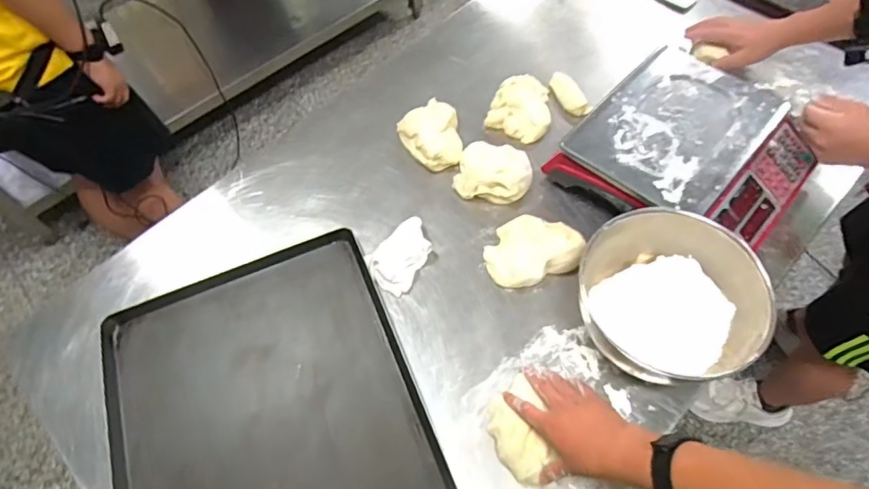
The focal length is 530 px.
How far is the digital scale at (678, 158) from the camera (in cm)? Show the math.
Edge pixels: (596, 106), (795, 197)
Physical size ~ 34.4 cm
Apparent size = sqrt((795 - 596)**2 + (197 - 106)**2) = 219 px
Depth = focal length * physical size / apparent size = 530 * 34.4 / 219 = 83.3 cm
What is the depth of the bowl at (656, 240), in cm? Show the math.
Edge pixels: (578, 298), (775, 298)
Physical size ~ 26.3 cm
Apparent size = 775 - 578 = 197 px
Depth = focal length * physical size / apparent size = 530 * 26.3 / 197 = 70.8 cm
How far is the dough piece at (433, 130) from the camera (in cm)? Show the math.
Edge pixels: (417, 107), (452, 167)
Physical size ~ 12.0 cm
Apparent size = sqrt((452 - 417)**2 + (167 - 107)**2) = 69 px
Depth = focal length * physical size / apparent size = 530 * 12.0 / 69 = 92.2 cm
